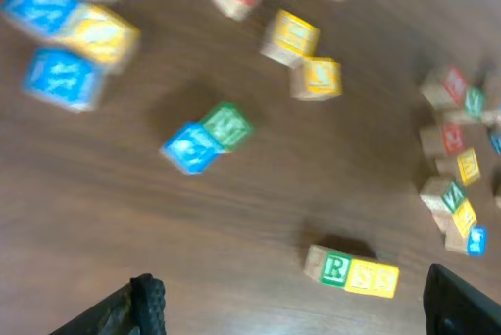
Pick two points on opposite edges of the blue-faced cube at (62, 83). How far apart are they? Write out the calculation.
Actual span: about 3.6 cm
Opposite edges: (55, 103), (75, 54)
Apparent span = sqrt((75 - 55)^2 + (103 - 54)^2) = 53 px
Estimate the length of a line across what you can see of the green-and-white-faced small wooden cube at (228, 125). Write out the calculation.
Actual span: about 2.9 cm
Opposite edges: (214, 137), (242, 115)
Apparent span = sqrt((242 - 214)^2 + (137 - 115)^2) = 36 px
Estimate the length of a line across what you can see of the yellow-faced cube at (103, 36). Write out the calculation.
Actual span: about 4.7 cm
Opposite edges: (71, 19), (132, 51)
Apparent span = sqrt((132 - 71)^2 + (51 - 19)^2) = 69 px
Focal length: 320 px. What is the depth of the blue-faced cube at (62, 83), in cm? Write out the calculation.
Distance from the camera = focal length * actual span / apparent span = 320 * 3.6 / 53 = 21.7 cm
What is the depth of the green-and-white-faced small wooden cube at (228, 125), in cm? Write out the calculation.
Distance from the camera = focal length * actual span / apparent span = 320 * 2.9 / 36 = 25.8 cm
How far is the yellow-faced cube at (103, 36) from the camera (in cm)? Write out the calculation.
Distance from the camera = focal length * actual span / apparent span = 320 * 4.7 / 69 = 21.8 cm
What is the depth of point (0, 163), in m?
0.221
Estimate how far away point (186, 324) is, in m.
0.274
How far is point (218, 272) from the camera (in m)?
0.284
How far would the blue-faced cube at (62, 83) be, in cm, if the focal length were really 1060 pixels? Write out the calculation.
Distance from the camera = focal length * actual span / apparent span = 1060 * 3.6 / 53 = 72.0 cm
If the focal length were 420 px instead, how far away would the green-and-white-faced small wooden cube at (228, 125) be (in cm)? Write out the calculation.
Distance from the camera = focal length * actual span / apparent span = 420 * 2.9 / 36 = 33.8 cm
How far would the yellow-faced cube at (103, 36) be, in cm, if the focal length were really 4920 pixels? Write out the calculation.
Distance from the camera = focal length * actual span / apparent span = 4920 * 4.7 / 69 = 335.1 cm
